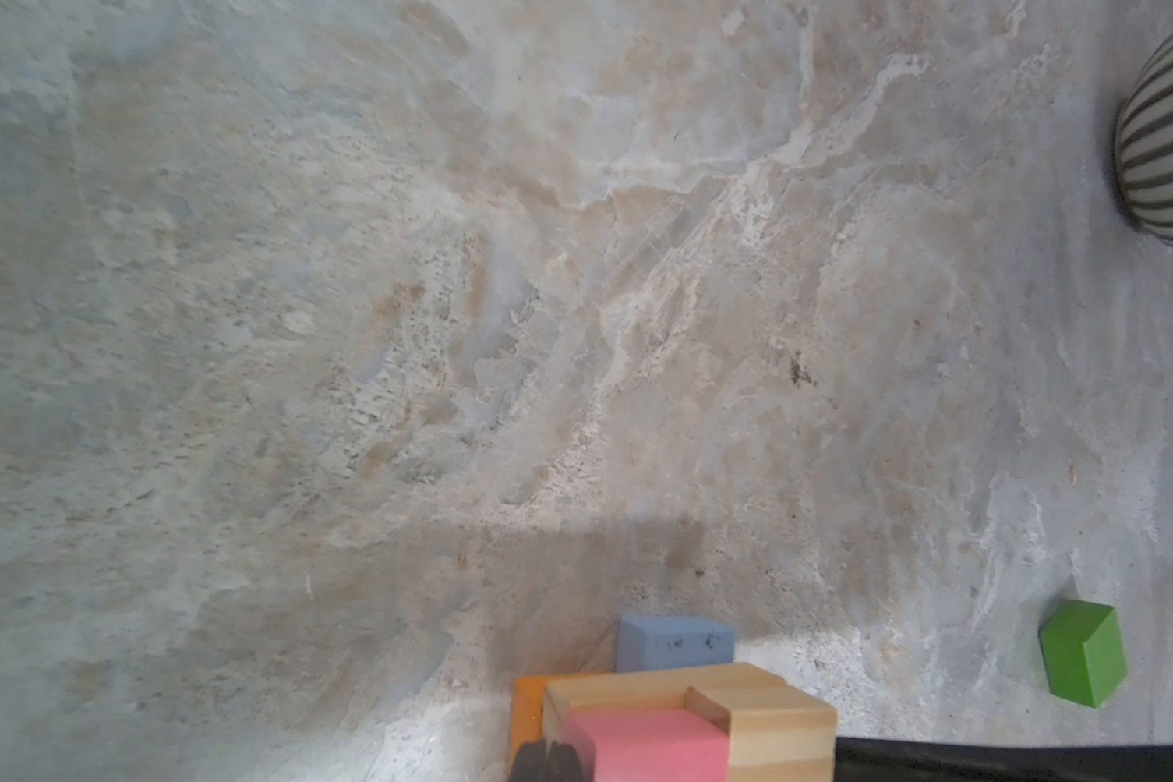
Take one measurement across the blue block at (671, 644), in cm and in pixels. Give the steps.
Real span ~ 3.2 cm
Edges: (617, 644), (733, 644)
Span in pixels = 733 - 617 = 116 px
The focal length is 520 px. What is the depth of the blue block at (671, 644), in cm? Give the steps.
Distance from the camera = focal length * real span / span in pixels = 520 * 3.2 / 116 = 14.3 cm
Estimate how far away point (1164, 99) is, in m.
0.230
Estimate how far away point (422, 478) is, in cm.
12.5
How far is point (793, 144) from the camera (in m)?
0.173
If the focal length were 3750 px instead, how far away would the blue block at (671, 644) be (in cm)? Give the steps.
Distance from the camera = focal length * real span / span in pixels = 3750 * 3.2 / 116 = 103.4 cm
